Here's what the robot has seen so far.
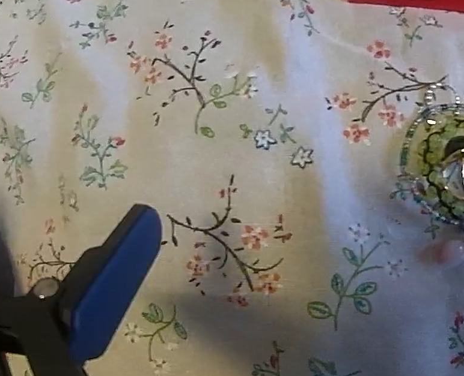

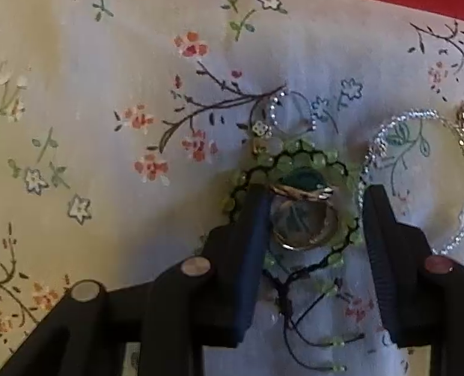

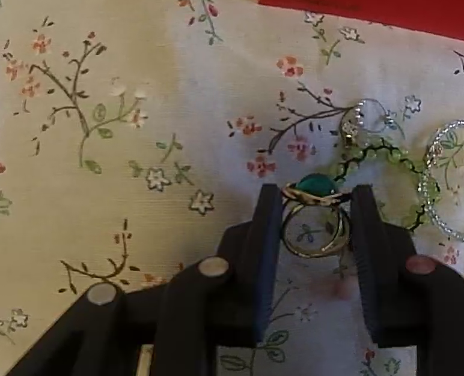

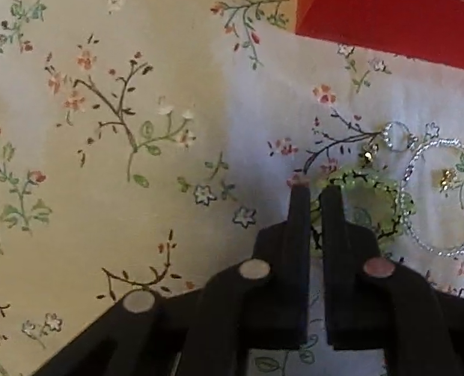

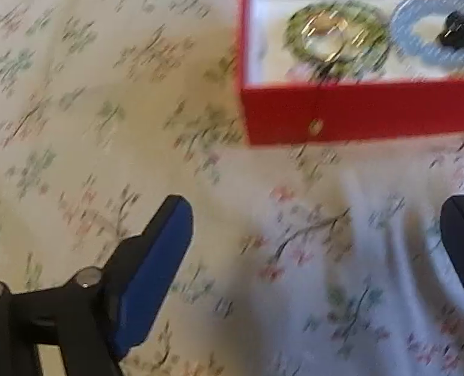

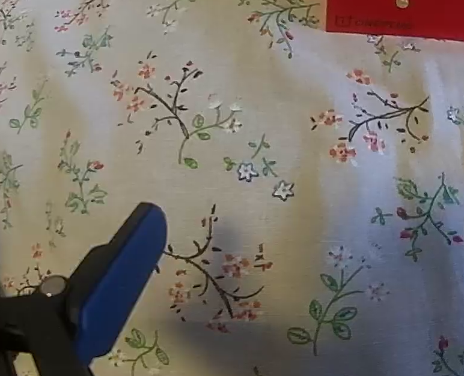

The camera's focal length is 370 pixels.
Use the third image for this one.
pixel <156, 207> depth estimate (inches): 5.7
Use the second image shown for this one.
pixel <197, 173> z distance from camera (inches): 5.0
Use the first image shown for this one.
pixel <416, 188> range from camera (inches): 5.7
